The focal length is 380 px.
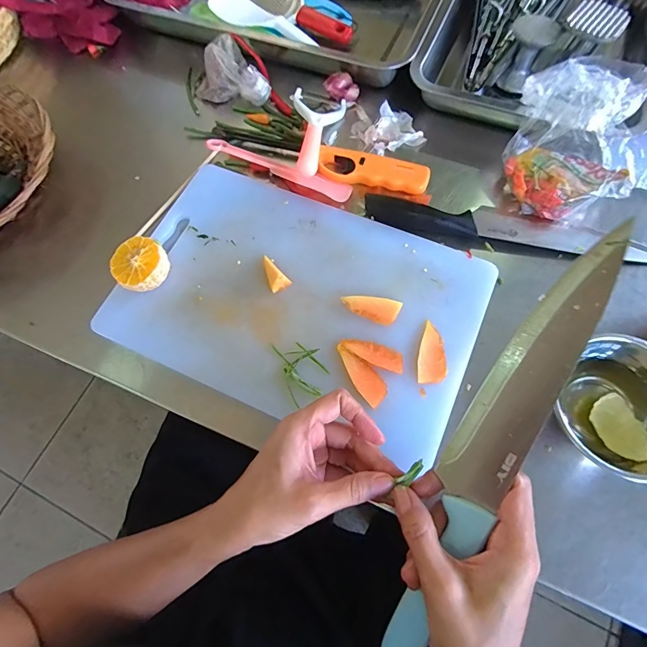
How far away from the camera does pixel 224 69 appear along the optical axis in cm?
48.4

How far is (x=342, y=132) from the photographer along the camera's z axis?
1.552 ft

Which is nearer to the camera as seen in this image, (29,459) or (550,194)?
(550,194)

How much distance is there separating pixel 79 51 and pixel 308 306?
1.755 feet

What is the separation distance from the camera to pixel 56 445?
46.92 inches

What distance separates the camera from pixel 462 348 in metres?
0.36

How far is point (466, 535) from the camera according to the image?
0.24 meters

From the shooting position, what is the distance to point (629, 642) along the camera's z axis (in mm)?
959

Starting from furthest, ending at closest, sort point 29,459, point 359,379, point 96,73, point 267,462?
point 29,459
point 96,73
point 359,379
point 267,462

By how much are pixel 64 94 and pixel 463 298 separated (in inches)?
25.32

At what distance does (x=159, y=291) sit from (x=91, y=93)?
383 mm

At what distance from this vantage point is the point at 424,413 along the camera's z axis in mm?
334

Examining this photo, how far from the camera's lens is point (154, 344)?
37.4cm

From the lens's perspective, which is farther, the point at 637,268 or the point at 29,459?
the point at 29,459

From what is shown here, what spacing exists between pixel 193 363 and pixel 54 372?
47.22 inches

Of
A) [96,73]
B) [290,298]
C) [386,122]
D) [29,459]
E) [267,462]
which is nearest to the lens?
[267,462]

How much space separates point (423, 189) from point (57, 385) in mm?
1348

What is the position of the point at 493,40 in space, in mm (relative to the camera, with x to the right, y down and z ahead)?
(214, -355, 482)

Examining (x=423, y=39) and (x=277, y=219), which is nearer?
(x=277, y=219)

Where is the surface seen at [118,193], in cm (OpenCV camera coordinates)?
(-26.2, -16.6, 49.0)

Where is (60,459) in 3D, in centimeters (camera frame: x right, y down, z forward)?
(-81.0, 41.9, 118.1)

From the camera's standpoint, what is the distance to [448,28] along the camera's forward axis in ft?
1.64

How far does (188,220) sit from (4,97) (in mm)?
294
